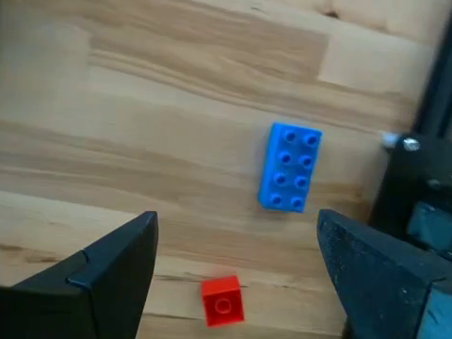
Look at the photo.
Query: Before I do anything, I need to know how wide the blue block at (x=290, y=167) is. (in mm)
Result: About 37mm.
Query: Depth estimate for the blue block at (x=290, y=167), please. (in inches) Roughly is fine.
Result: About 9in.
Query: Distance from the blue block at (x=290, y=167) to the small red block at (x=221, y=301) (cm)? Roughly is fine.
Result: About 12cm.
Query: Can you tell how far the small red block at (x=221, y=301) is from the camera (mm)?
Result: About 247mm.
